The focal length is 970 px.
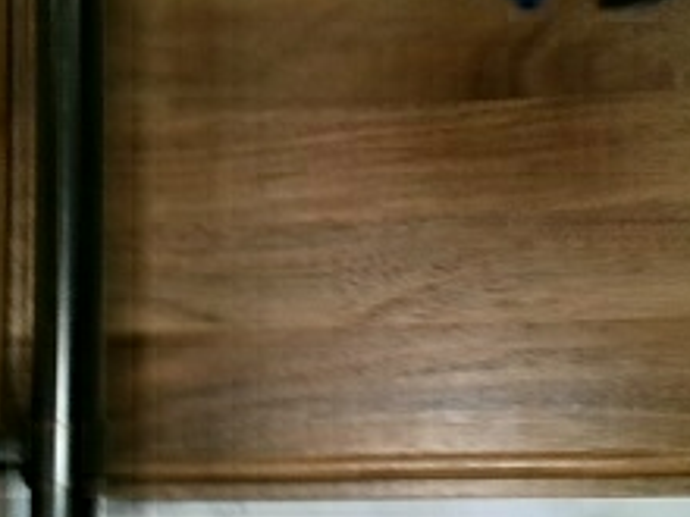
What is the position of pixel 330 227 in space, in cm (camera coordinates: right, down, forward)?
(-0.5, -1.2, 37.5)

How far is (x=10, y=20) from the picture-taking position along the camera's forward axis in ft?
1.269

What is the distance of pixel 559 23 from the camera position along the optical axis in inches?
14.62

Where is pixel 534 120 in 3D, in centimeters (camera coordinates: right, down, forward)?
(7.3, -5.3, 36.9)

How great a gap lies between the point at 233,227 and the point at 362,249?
0.051 meters

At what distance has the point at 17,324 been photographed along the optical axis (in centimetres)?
38.0

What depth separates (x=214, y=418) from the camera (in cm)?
37.4

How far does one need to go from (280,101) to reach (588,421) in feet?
0.559

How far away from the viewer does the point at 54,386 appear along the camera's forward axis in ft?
1.008

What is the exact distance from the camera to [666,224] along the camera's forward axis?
0.360 meters

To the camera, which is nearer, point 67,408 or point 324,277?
point 67,408

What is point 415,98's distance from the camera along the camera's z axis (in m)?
0.375

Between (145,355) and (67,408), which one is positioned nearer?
(67,408)

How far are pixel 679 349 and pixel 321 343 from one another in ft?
0.440

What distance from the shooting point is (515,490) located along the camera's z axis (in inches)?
14.31

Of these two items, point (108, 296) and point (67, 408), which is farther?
point (108, 296)

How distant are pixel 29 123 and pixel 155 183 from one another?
0.178ft

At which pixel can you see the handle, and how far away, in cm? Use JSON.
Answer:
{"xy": [67, 186], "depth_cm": 31.3}
